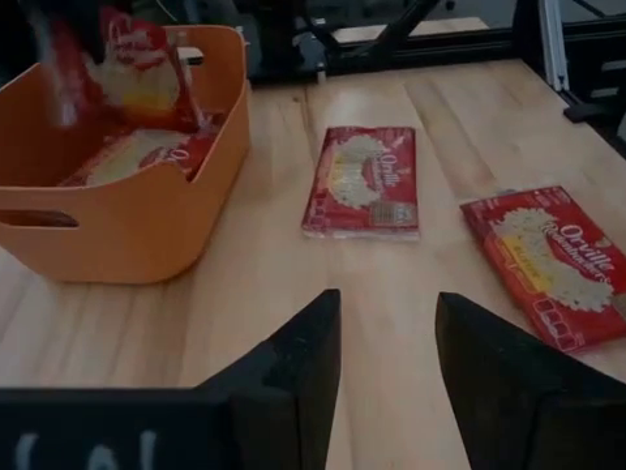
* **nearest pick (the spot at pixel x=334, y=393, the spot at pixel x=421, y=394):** the spot at pixel x=334, y=393
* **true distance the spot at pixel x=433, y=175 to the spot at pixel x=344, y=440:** 27.8 cm
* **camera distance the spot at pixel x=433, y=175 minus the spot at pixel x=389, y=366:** 14.3 cm
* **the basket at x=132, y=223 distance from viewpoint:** 30.3 cm
